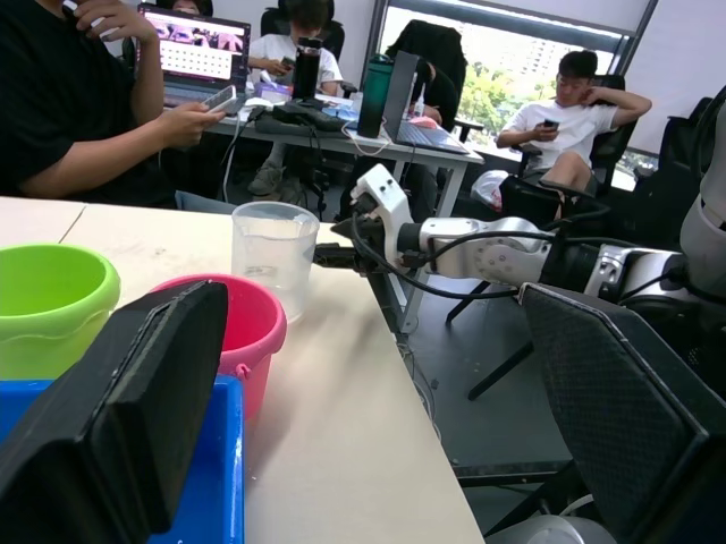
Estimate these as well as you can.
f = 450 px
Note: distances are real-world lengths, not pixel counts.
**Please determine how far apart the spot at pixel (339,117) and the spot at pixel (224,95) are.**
About 35.4 cm

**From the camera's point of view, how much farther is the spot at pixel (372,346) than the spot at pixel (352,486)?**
About 14.3 cm

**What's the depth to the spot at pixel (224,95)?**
About 95.4 cm

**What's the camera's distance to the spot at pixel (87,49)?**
About 91.0 cm

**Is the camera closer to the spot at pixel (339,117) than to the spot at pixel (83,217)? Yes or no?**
No

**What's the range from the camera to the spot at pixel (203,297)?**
About 8.5 cm

